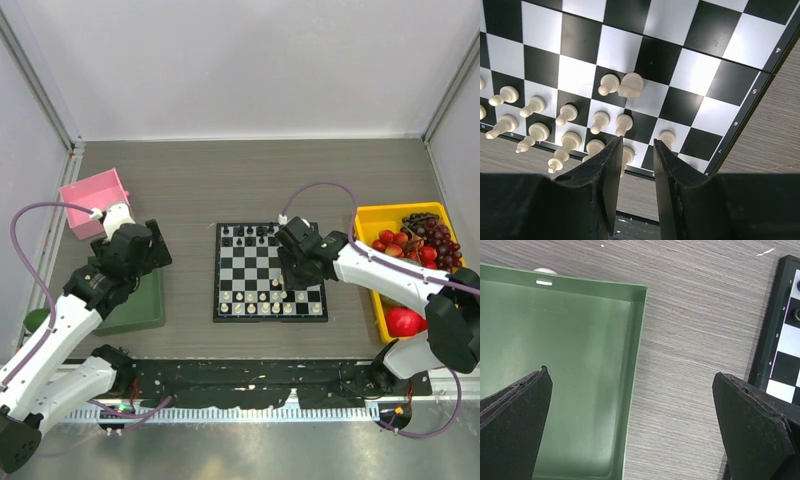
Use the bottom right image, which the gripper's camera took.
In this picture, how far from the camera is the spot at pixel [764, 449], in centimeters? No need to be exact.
9 cm
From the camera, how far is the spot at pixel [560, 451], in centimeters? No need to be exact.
30 cm
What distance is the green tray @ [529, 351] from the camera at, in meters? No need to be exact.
0.29 m
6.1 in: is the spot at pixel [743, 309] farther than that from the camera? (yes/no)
yes
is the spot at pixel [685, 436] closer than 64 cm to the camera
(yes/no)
yes
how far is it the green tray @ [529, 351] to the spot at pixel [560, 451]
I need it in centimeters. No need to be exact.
11 cm
